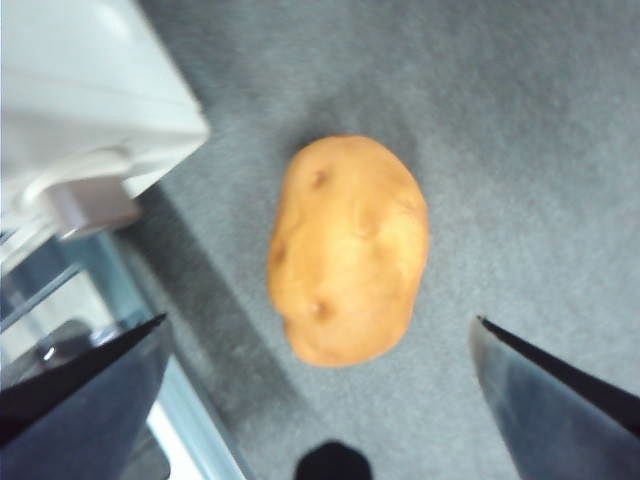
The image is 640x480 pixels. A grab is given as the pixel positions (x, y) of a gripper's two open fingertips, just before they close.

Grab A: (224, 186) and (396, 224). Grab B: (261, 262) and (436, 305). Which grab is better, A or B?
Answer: B

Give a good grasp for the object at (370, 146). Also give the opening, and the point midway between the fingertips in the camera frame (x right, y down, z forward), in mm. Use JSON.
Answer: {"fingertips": [[260, 232], [455, 264]], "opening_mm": 85, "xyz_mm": [10, 4, 193]}

